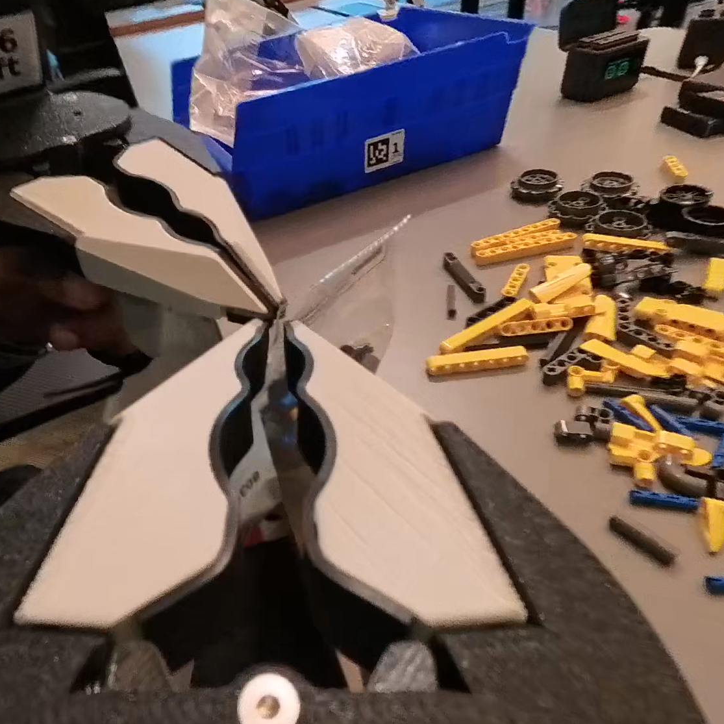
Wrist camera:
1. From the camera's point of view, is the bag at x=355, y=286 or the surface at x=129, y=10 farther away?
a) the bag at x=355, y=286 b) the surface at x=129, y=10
b
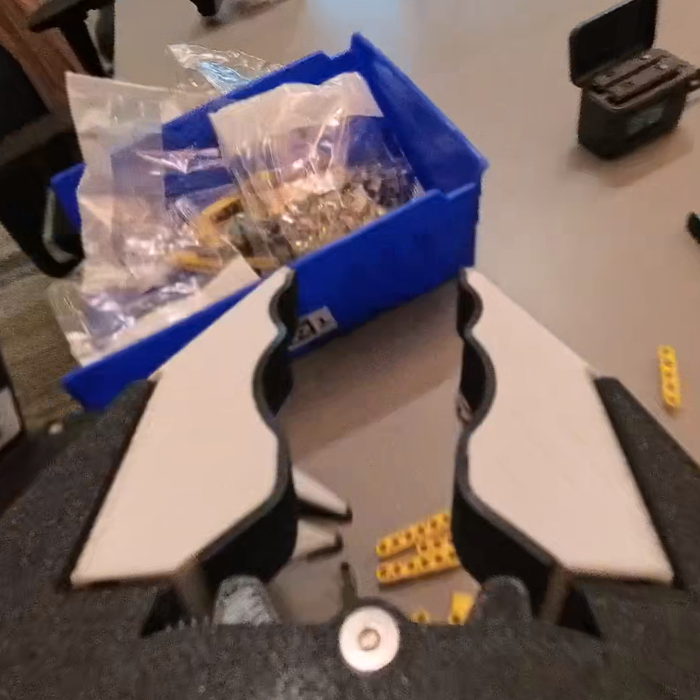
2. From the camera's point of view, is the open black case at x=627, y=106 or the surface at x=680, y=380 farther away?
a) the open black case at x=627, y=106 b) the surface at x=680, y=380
a
